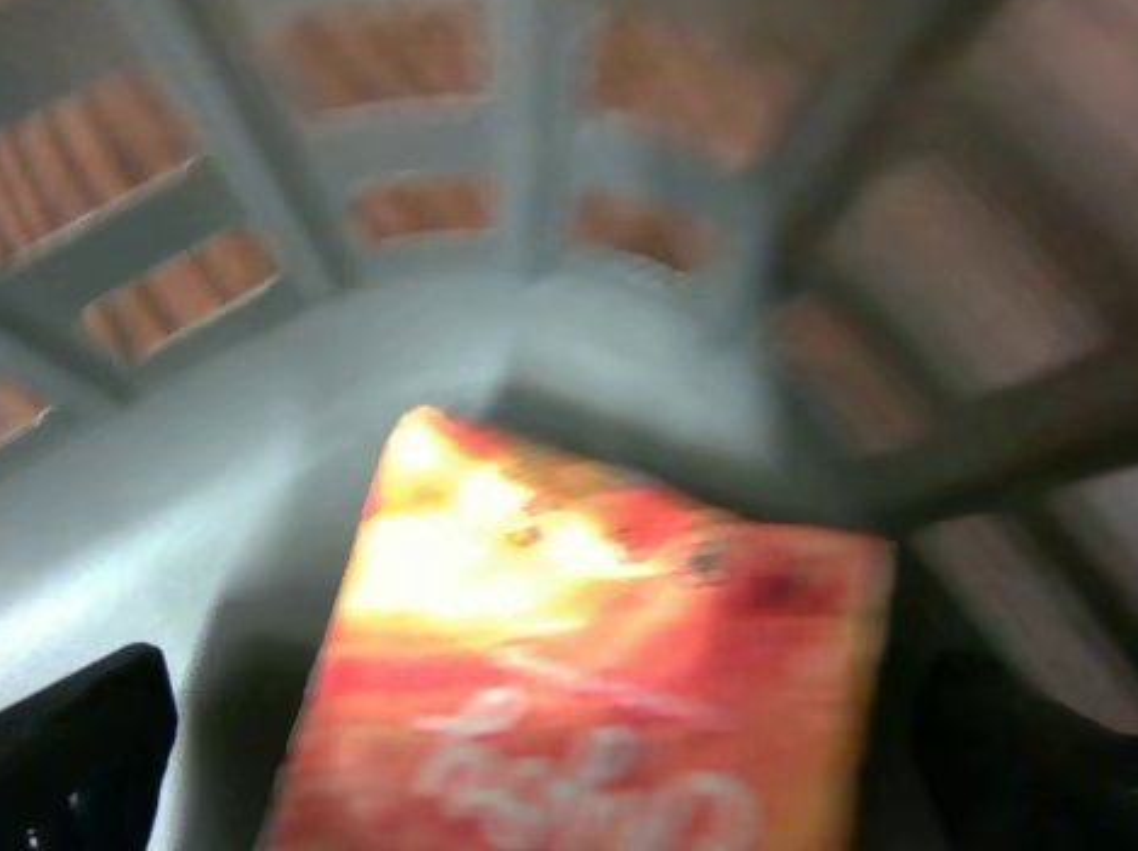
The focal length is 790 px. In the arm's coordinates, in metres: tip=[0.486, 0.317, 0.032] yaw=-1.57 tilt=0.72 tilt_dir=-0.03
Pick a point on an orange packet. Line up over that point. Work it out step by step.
Orange packet: at (598, 665)
Spot straight below the gripper: (533, 693)
Gap right in the picture ~ 0.006 m
Gap up in the picture ~ 0.004 m
Picture right, in the arm's axes = (cos(yaw), sin(yaw)) = (cos(-1.57), sin(-1.57)) = (0.001, -1.000)
Picture up, in the arm's axes = (-sin(yaw), cos(yaw)) = (1.000, 0.001)
Move = gap right * picture right + gap up * picture up = 0.006 * (0.001, -1.000) + 0.004 * (1.000, 0.001) = (0.004, -0.006) m
Target = tip + move = (0.486, 0.317) + (0.004, -0.006) = (0.490, 0.311) m
Distance to move = sqrt(0.004**2 + (-0.006)**2) = 0.007 m
Lined up before the move (within 0.02 m)? 0.007 < 0.02, so yes
